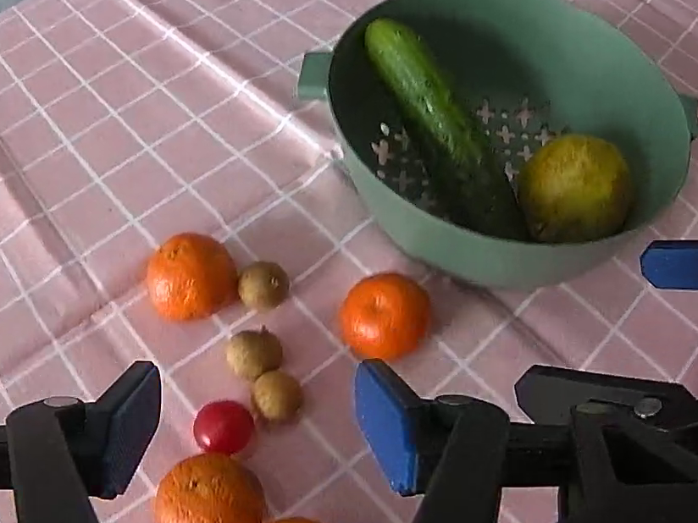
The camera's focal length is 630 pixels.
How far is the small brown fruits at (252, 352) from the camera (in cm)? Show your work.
Actual size ≈ 2.7 cm
Edge pixels: (228, 366), (278, 339)
Apparent size = √((278 - 228)² + (366 - 339)²) = 57 px
Distance from the camera = focal length · actual size / apparent size = 630 · 2.7 / 57 = 29.8 cm
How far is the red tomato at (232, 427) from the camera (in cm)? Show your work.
Actual size ≈ 2.9 cm
Edge pixels: (192, 427), (257, 427)
Apparent size = 257 - 192 = 65 px
Distance from the camera = focal length · actual size / apparent size = 630 · 2.9 / 65 = 28.1 cm
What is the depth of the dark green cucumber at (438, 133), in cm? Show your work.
Actual size ≈ 3.3 cm
Edge pixels: (418, 144), (474, 116)
Apparent size = √((474 - 418)² + (144 - 116)²) = 63 px
Distance from the camera = focal length · actual size / apparent size = 630 · 3.3 / 63 = 33.0 cm
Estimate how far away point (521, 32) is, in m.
0.364
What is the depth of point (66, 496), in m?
0.073
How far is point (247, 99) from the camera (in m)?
0.422
